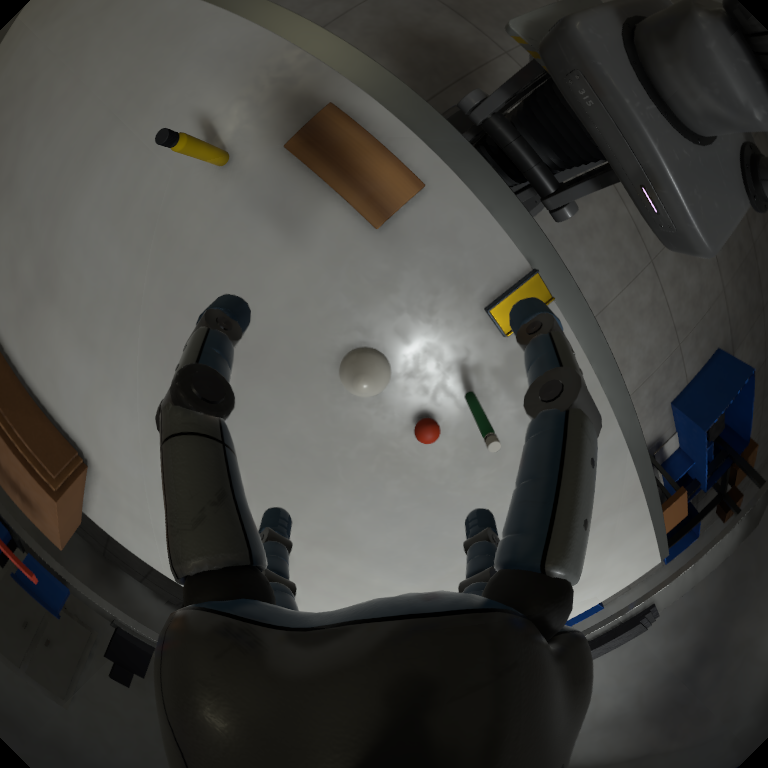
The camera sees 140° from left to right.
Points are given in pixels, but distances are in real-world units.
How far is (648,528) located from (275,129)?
125.8cm

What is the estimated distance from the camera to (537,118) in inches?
12.20

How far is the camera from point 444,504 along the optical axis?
53.8cm

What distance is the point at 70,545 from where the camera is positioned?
2.15 metres

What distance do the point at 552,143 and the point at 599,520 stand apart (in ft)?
2.63

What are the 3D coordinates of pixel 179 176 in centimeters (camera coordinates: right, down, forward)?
(-27.5, -27.9, 29.4)

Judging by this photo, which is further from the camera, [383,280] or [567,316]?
[567,316]

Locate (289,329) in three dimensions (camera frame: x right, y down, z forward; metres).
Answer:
(-0.124, -0.071, 0.396)

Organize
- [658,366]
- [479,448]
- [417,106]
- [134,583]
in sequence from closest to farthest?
1. [417,106]
2. [479,448]
3. [658,366]
4. [134,583]

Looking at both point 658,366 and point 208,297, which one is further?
point 658,366

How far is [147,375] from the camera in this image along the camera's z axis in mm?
423

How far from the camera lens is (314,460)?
0.49 metres

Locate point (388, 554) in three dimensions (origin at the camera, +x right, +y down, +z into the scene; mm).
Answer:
(10, 367, 610)

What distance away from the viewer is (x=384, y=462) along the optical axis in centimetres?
49.2

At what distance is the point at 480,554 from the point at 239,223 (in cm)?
41.4

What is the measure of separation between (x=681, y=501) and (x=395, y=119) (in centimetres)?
222.1

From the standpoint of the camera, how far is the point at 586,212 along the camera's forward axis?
102.8 cm

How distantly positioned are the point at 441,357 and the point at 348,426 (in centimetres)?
16.9

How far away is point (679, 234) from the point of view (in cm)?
18.8

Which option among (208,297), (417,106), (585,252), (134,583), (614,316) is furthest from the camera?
(134,583)

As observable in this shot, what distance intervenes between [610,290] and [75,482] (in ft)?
6.76

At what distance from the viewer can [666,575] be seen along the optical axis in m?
2.53
